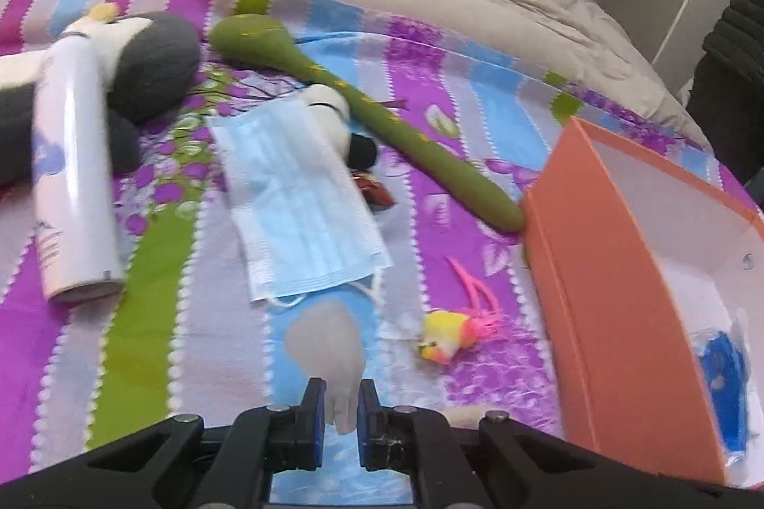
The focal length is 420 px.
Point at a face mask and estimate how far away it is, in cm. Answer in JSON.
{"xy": [309, 233], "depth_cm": 31.0}
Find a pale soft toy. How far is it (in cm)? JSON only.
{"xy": [144, 73], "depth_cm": 31.3}
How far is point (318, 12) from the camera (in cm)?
51.2
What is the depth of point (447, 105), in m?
0.477
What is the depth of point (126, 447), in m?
0.073
